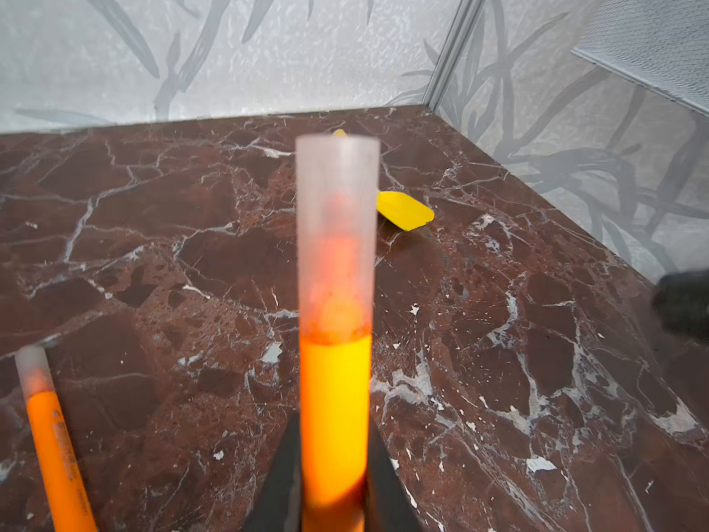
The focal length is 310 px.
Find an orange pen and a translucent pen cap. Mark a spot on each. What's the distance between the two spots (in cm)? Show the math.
Orange pen: at (62, 481), depth: about 17.9 cm
Translucent pen cap: at (35, 376), depth: about 20.8 cm
Gap across the image: about 6.4 cm
Depth gap = 20.8 - 17.9 = 2.9 cm
Straight-line distance = sqrt(gap across the image^2 + depth gap^2) = sqrt(6.4^2 + 2.9^2) = 7.0 cm
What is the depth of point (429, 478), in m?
0.23
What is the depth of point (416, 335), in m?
0.31
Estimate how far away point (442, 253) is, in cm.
40.3
